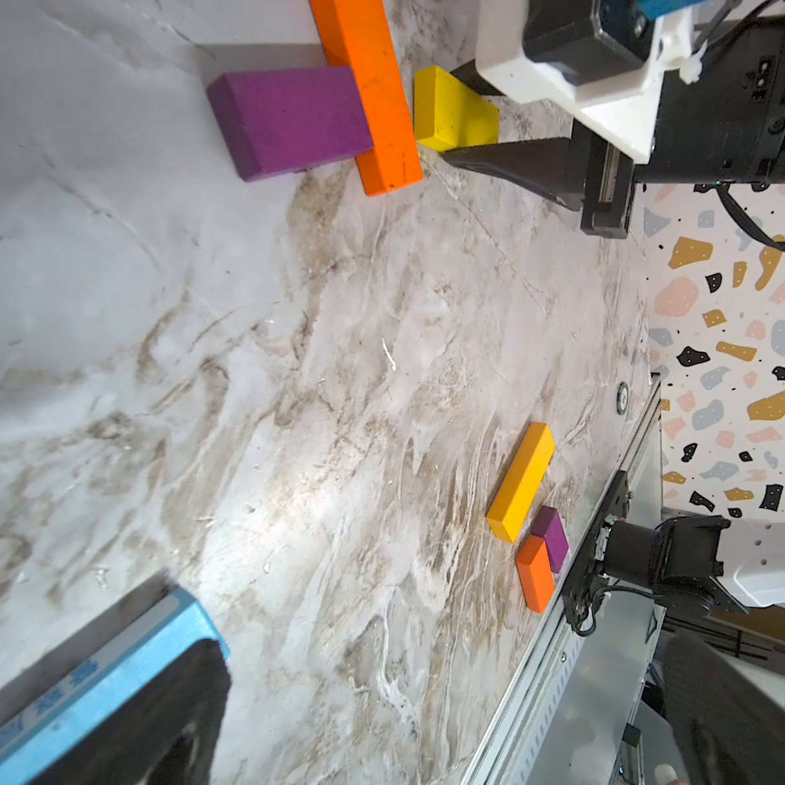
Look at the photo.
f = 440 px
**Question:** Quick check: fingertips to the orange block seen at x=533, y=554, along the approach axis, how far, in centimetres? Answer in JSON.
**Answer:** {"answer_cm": 21.5}

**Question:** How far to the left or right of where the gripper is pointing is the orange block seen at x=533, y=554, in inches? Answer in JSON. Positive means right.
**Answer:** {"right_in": 2.9}

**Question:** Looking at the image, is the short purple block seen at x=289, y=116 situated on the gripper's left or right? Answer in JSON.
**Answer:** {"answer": "left"}

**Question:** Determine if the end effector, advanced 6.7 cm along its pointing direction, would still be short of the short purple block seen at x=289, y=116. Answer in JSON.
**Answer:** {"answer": true}

